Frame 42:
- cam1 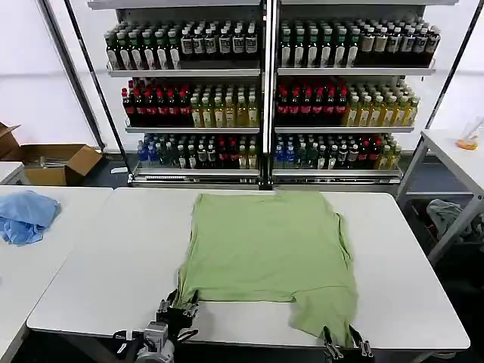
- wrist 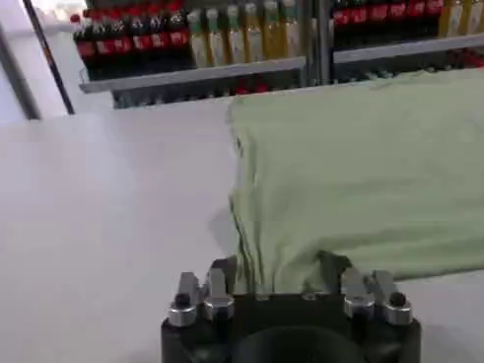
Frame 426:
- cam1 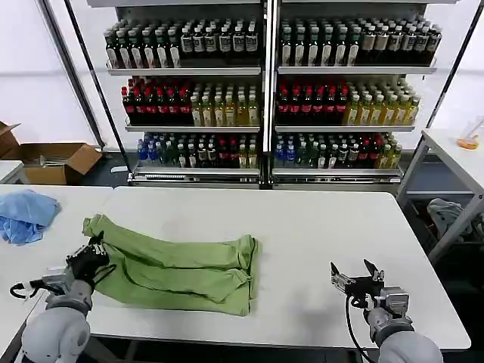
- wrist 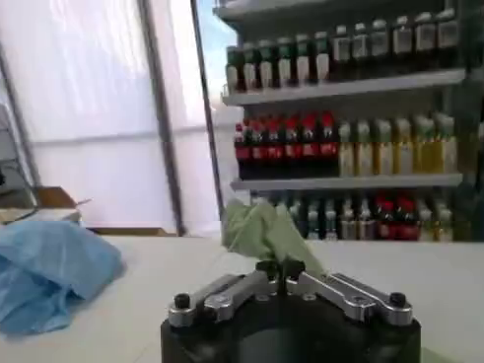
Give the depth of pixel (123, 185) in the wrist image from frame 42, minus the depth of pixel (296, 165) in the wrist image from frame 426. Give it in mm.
-979 mm
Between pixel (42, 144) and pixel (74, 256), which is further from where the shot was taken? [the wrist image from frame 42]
pixel (42, 144)
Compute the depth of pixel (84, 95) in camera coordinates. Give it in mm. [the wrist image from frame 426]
2238 mm
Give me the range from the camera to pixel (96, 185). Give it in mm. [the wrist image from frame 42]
360 mm
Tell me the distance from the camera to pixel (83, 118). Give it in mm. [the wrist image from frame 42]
549 mm
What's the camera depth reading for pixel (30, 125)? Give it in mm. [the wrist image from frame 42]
550 mm
